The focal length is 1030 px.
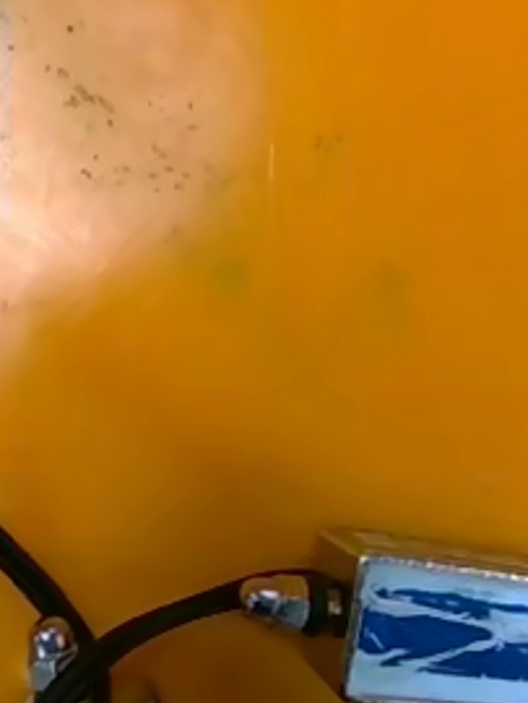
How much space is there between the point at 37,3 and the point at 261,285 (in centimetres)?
4.0

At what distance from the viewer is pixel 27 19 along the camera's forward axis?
112 millimetres

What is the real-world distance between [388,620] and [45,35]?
0.241ft

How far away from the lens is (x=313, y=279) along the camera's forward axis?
117mm

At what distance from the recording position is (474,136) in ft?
0.395

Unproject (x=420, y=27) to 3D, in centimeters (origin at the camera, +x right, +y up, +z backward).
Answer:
(1.8, 3.7, -11.9)

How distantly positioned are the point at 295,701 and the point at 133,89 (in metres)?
0.072

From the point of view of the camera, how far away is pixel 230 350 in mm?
116

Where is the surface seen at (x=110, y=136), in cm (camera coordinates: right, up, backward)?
(-1.7, 2.4, -11.4)

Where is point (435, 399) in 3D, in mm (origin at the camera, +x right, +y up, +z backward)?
(20, -6, -120)

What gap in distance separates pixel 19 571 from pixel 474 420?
0.054m

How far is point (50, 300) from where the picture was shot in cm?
11.2

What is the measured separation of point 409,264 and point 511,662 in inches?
1.77

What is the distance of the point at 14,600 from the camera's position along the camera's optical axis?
111 millimetres

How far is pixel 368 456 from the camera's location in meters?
0.118

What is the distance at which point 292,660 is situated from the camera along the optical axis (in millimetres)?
117

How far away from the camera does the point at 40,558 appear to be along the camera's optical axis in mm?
112

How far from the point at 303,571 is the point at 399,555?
1.2cm
